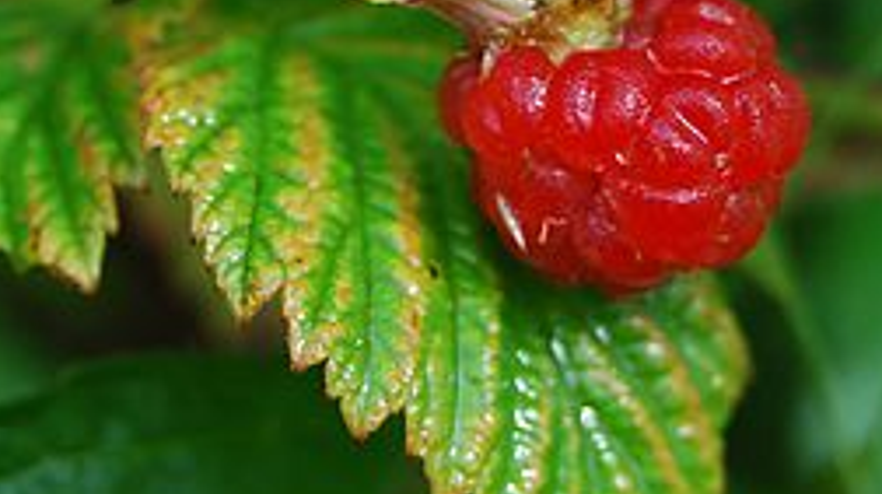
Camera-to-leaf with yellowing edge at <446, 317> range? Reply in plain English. 196 mm.
